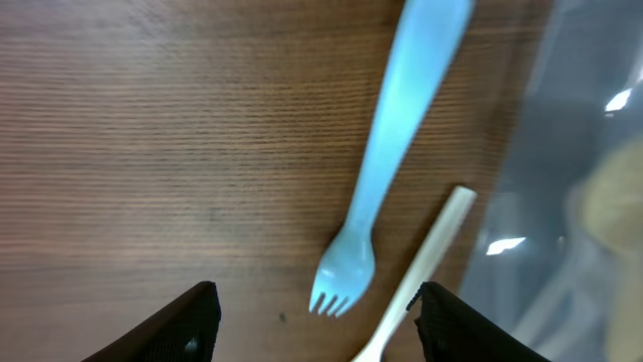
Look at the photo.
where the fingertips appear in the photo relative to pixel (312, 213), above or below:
below
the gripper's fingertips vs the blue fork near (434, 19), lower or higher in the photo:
lower
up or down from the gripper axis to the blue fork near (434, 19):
up
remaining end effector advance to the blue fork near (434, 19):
5.8 centimeters
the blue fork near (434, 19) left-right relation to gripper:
right
